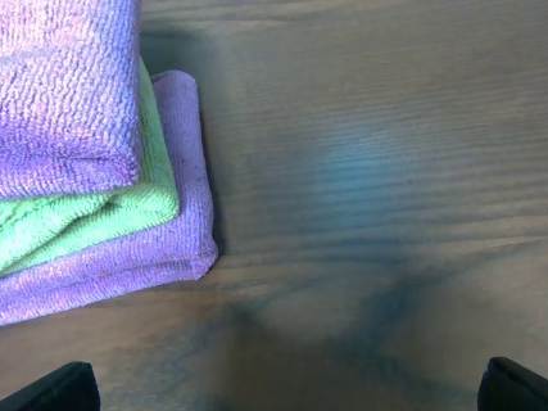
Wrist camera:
Operator: left or right for the lime-green cloth near (34, 225)
Robot: Left
Operator: Along the gripper's forward direction, how far do the fingertips have left to the lime-green cloth near (34, 225)?
Robot: 7.4cm
Operator: Need the vertical delta between the gripper's pointing axis and the lime-green cloth near (34, 225) in gripper coordinates.
Robot: Up 0.4cm
